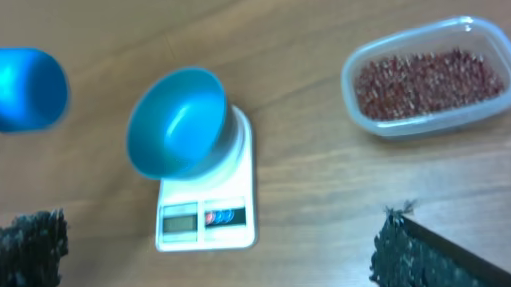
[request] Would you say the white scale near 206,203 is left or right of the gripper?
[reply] Left.
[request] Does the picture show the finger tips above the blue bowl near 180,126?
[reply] No.
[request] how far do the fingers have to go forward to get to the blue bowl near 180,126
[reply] Roughly 0.391 m.
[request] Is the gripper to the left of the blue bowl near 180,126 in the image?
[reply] No.
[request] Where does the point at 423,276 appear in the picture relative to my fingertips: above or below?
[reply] Below.
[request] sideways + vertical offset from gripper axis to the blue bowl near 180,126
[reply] 0.075 m left, 0.168 m down.
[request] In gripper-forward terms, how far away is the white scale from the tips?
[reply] Roughly 0.287 m.
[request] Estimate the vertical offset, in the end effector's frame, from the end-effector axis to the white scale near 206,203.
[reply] 0.235 m down.
